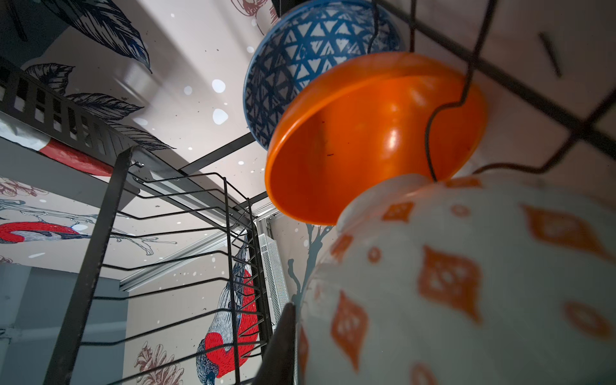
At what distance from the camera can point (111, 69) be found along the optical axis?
1.049ft

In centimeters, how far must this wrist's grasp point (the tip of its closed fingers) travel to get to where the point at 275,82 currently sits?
12.9

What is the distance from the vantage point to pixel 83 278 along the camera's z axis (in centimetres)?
13.4

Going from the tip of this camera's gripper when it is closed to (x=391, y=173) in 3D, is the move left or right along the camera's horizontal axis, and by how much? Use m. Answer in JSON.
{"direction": "right", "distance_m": 0.061}

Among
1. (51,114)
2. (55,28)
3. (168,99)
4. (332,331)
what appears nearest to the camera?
(332,331)

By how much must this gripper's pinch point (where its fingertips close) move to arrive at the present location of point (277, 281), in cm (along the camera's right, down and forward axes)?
(-7.8, 17.9, 48.5)

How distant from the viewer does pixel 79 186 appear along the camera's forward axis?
251 mm

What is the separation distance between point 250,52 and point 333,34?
0.901 feet

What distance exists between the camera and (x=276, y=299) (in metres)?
0.567

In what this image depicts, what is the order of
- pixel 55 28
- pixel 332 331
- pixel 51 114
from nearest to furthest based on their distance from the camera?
pixel 332 331, pixel 51 114, pixel 55 28

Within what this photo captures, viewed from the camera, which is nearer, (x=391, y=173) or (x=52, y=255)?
(x=391, y=173)

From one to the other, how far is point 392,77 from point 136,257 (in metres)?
0.907

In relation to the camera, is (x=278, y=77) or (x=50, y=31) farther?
(x=50, y=31)

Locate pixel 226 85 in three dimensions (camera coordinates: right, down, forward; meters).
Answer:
(-0.142, -0.175, 0.386)

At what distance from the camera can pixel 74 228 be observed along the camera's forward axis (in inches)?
21.55

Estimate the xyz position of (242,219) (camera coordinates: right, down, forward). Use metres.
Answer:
(-0.101, 0.045, 0.343)

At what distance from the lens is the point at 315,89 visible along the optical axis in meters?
0.085

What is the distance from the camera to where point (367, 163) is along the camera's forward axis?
0.156 metres

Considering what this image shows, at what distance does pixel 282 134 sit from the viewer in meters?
0.090

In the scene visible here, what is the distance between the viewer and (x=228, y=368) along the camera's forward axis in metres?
0.599

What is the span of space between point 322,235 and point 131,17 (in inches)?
22.50

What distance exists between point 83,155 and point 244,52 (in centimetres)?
25.3

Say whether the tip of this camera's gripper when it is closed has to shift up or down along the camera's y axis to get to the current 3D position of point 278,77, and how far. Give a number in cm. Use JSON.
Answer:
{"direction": "up", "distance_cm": 12.0}

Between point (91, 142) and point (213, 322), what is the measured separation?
1.939 feet

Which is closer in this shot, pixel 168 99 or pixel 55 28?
pixel 55 28

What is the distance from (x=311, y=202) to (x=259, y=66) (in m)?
0.087

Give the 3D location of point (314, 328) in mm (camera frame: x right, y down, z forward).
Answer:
(2, 39, 64)
